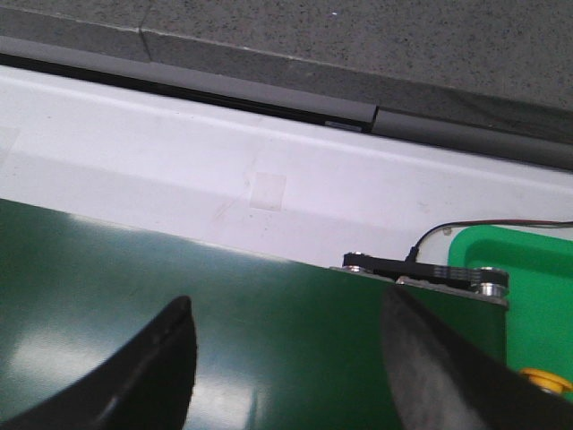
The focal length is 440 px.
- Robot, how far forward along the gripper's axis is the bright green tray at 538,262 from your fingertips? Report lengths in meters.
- 0.24 meters
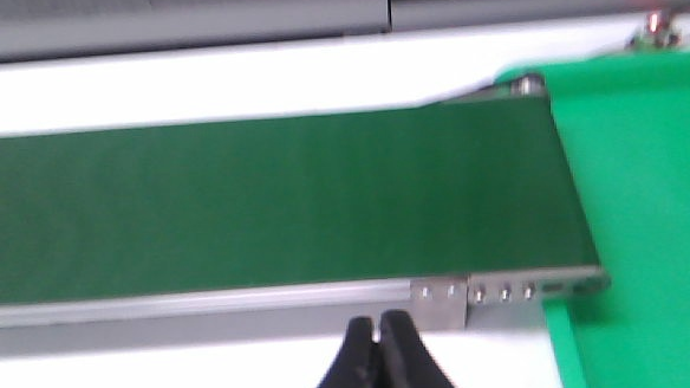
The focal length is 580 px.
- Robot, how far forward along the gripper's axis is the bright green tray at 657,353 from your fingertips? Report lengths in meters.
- 0.21 meters
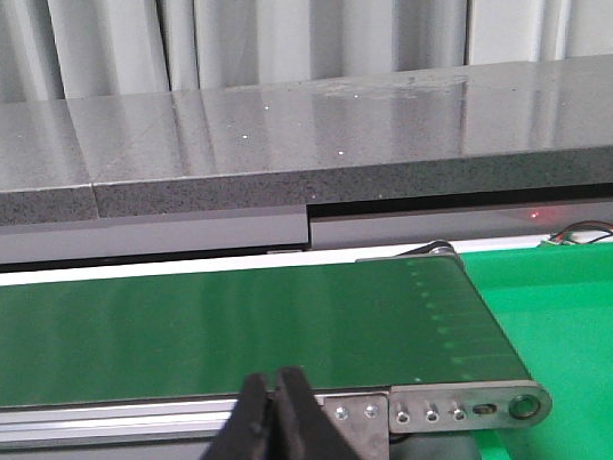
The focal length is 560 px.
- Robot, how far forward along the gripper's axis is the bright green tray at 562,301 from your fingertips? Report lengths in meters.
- 0.33 meters
